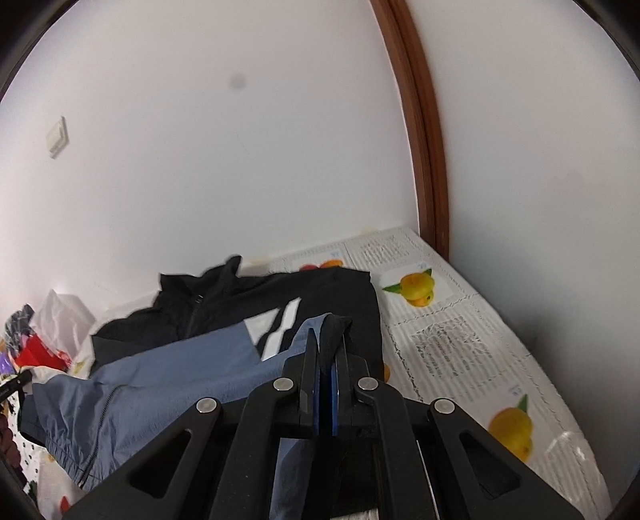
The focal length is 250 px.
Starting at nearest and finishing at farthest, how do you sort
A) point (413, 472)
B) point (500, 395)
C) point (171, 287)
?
point (413, 472), point (500, 395), point (171, 287)

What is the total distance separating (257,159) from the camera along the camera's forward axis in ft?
1.422

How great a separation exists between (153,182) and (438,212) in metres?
0.618

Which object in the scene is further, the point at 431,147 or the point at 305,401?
the point at 431,147

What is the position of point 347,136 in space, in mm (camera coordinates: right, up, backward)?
(46, 262, -431)

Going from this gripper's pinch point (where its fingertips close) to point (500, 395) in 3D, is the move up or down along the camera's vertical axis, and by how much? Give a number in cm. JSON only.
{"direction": "down", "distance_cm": 9.1}

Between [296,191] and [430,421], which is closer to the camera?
[430,421]

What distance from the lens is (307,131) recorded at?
41.9 centimetres

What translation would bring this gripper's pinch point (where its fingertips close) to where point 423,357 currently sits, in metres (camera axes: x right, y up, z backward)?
(0.111, -0.062, -0.119)

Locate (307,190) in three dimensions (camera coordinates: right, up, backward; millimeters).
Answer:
(-34, 158, -475)

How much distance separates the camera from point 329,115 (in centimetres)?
40.9

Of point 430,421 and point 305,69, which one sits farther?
point 305,69

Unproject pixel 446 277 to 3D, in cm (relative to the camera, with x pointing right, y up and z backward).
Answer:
(18.6, -1.3, -34.2)

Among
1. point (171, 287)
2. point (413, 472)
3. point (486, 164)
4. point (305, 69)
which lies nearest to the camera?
point (413, 472)

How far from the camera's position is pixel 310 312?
1.044 feet

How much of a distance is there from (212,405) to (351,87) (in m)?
0.521

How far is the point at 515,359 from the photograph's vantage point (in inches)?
7.91

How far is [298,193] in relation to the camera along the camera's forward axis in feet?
1.560

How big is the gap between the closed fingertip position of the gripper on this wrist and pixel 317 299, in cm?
20.8

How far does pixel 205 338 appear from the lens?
0.316m

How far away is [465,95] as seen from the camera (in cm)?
27.2

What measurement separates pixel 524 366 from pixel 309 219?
1.496 feet

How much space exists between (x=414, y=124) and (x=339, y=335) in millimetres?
452

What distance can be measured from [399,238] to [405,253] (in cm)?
6.4

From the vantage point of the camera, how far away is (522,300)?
11.80 inches

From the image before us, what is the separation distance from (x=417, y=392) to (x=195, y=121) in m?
0.568

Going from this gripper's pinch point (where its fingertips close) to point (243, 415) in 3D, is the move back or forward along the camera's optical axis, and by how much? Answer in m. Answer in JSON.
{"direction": "back", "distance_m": 0.068}
